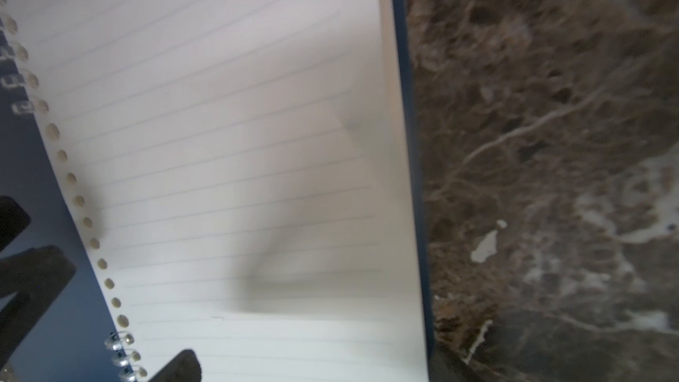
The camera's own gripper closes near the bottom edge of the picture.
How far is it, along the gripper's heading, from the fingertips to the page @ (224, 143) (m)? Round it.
0.03 m
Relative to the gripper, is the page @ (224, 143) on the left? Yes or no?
yes
